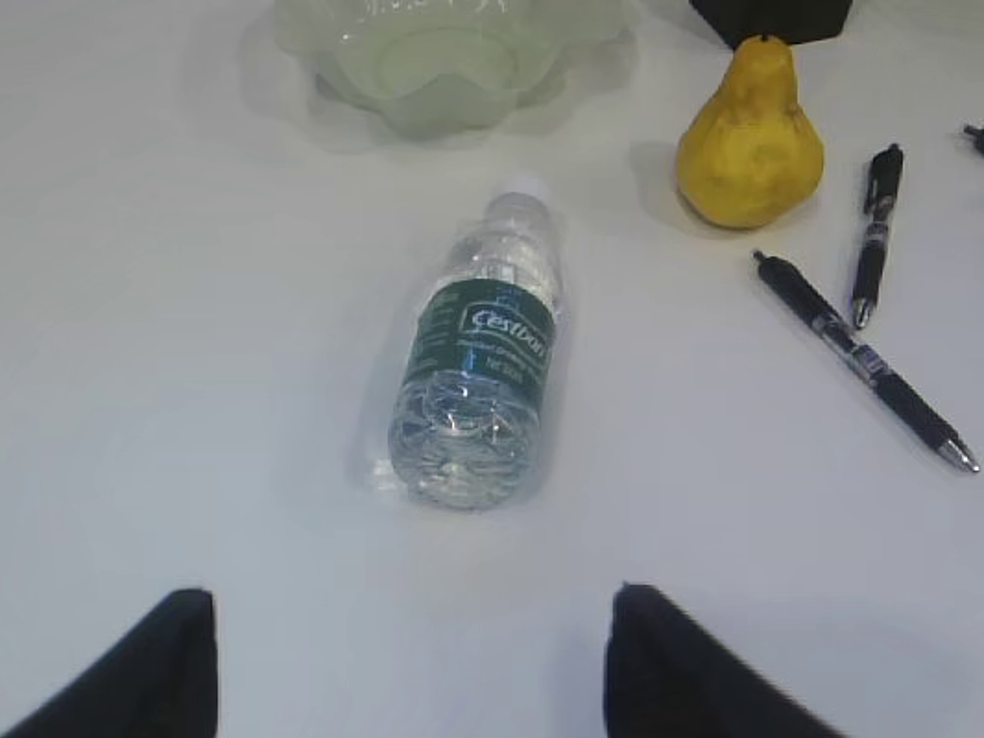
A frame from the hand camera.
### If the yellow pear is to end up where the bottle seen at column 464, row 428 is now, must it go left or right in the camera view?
Left

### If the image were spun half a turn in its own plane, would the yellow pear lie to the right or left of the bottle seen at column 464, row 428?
Left

